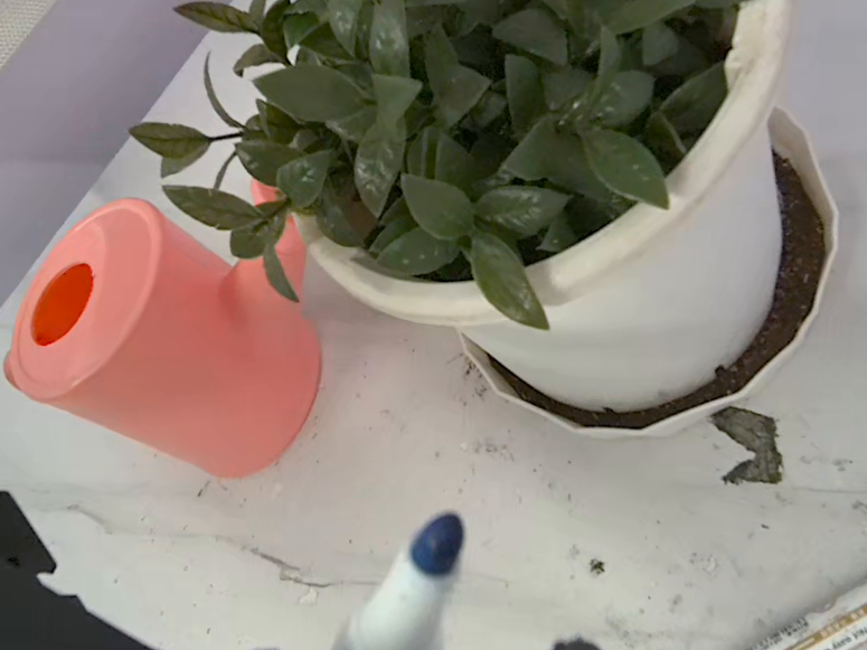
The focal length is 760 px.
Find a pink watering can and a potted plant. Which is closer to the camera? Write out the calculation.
Pink watering can: pixel (160, 342), depth ≈ 32.2 cm
Potted plant: pixel (518, 72), depth ≈ 19.5 cm
Compare the depths: 19.5 < 32.2
Closer to the camera: potted plant
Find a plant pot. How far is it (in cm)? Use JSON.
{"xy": [660, 291], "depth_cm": 22.7}
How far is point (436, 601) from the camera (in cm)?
8.3
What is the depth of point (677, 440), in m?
0.298
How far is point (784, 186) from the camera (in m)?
0.316
